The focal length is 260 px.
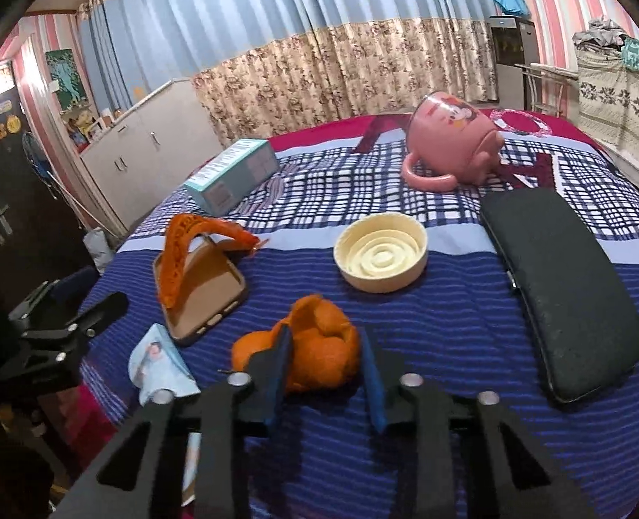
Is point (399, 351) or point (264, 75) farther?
point (264, 75)

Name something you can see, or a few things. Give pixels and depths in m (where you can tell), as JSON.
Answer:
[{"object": "orange peel", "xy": [323, 349], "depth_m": 0.109}, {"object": "cream round lid", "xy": [380, 258], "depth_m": 0.158}, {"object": "whole orange", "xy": [249, 354]}, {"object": "tipped pink mug", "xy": [450, 140], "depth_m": 0.172}, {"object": "black case", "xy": [565, 299]}]

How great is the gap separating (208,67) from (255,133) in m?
0.762

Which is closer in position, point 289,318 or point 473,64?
point 289,318

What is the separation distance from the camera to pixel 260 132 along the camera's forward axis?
2041 mm

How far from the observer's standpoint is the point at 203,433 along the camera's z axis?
0.050 meters

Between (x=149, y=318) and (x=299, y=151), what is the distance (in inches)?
10.73

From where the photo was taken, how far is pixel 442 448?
0.147 feet

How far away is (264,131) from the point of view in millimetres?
2046

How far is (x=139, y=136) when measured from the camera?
1.327 m

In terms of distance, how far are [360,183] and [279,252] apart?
10.1 cm

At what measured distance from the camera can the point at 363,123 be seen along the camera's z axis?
1.079 feet

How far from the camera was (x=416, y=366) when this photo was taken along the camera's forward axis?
0.113 m

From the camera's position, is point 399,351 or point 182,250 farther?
point 182,250

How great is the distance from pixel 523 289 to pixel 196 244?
0.946ft

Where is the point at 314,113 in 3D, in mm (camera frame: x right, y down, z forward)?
(-44, -1263, 2004)

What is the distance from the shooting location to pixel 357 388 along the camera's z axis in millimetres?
114

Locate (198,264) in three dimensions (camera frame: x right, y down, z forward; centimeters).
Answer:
(-11.6, 0.4, 23.1)
